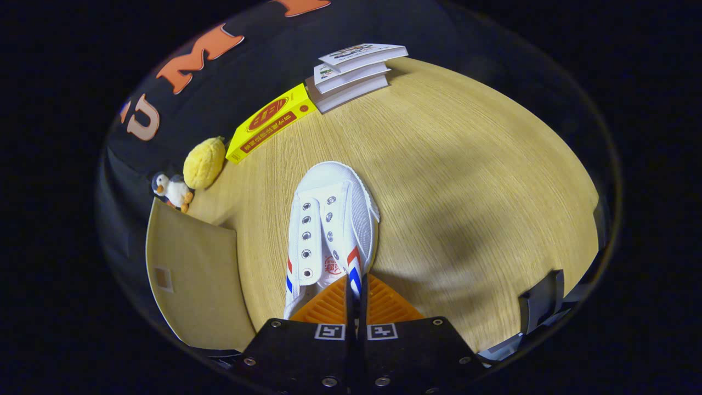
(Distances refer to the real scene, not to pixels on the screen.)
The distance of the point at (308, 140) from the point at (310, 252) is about 209 millimetres.
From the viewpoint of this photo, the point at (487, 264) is 115 millimetres away.
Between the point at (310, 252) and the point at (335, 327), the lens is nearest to the point at (335, 327).
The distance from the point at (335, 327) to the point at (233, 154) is 432 millimetres.
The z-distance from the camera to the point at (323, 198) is 176 millimetres.
